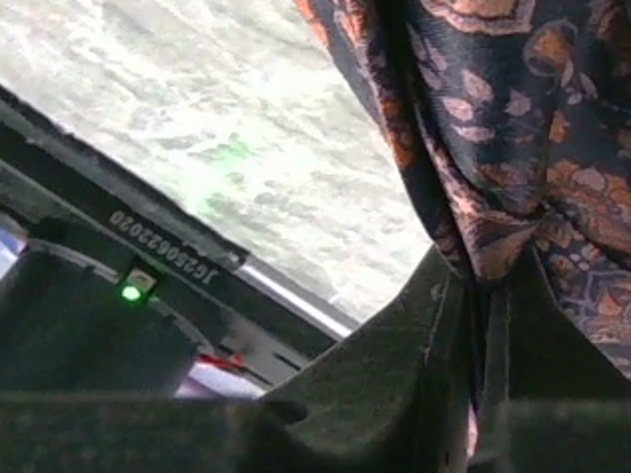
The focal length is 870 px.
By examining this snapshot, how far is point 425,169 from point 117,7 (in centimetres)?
8.8

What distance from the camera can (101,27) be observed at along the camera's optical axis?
18.8 centimetres

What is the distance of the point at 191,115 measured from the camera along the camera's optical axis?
0.20m

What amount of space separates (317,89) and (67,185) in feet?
0.41

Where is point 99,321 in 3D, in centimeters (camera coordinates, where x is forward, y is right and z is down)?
(26.5, -5.7, 2.3)

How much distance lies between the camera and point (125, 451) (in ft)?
0.12

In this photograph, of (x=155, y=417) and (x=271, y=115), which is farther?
(x=271, y=115)

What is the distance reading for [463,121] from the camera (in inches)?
4.11

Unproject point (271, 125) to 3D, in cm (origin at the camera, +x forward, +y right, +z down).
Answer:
(18.6, -0.8, -2.3)

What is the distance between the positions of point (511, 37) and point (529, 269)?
3.7cm

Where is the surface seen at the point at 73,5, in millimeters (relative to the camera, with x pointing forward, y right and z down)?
(186, -47, -47)

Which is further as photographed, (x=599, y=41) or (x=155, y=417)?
(x=599, y=41)

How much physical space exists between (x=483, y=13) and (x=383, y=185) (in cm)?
9.1

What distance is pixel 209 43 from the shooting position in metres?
0.17

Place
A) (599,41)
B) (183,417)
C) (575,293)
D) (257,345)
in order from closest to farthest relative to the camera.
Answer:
(183,417) → (599,41) → (575,293) → (257,345)

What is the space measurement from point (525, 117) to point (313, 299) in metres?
0.17

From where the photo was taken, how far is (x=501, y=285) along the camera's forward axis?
0.11 meters

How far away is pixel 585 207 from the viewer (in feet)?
0.42

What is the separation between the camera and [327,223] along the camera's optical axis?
21.5cm

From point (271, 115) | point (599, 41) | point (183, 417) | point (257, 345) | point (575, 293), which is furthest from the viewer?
point (257, 345)

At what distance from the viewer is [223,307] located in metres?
0.28

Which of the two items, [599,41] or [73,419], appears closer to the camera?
[73,419]

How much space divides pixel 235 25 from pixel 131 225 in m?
0.12
